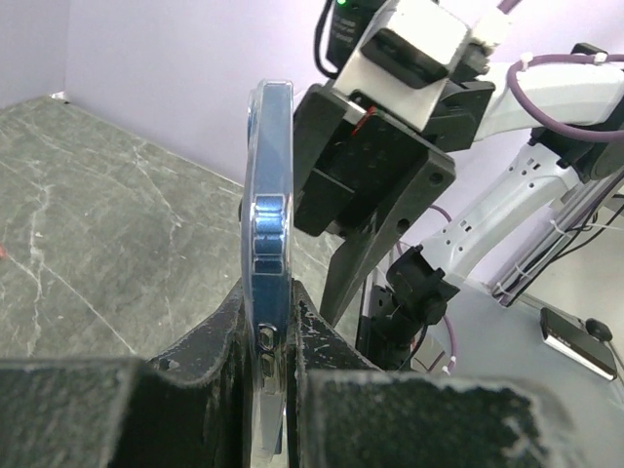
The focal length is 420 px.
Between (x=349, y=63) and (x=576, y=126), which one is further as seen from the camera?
(x=576, y=126)

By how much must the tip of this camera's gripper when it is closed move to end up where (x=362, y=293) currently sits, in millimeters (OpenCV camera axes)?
(96, 83, 564)

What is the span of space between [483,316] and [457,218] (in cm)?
33.7

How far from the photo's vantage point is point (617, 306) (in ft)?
3.56

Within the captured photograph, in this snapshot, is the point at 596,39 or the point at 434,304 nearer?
the point at 434,304

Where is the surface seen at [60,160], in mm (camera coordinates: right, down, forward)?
(-410, -120, 665)

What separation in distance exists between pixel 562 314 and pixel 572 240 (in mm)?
218

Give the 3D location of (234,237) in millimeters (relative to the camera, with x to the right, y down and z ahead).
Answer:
(-129, 6, 691)

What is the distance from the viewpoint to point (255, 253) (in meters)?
0.09

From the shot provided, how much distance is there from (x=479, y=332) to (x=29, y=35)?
3.107 feet

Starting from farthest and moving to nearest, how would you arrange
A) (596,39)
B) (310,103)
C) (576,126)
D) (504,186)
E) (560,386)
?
(560,386) → (596,39) → (504,186) → (576,126) → (310,103)

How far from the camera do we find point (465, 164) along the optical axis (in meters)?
0.79

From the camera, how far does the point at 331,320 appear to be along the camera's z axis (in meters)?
0.24

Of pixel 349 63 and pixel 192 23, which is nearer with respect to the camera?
pixel 349 63

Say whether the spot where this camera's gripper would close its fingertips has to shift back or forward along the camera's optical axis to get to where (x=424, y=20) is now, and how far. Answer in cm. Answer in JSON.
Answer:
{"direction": "forward", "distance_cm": 5.2}

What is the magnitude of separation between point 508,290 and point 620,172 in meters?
0.28

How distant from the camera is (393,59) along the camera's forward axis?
0.22 meters

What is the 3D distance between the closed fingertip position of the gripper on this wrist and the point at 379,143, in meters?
0.13

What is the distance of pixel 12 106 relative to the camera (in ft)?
2.37

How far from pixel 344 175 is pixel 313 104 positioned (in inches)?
2.15

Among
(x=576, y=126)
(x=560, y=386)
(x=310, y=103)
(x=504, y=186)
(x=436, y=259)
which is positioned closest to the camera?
(x=310, y=103)

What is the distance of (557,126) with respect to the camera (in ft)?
1.37

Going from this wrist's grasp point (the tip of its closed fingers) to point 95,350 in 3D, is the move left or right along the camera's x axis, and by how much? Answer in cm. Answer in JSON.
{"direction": "left", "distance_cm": 22.1}

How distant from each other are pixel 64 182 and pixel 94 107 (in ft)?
1.02

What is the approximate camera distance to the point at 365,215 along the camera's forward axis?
277 mm

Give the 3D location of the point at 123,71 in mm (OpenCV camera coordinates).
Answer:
(-374, -321, 812)

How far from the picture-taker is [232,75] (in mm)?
783
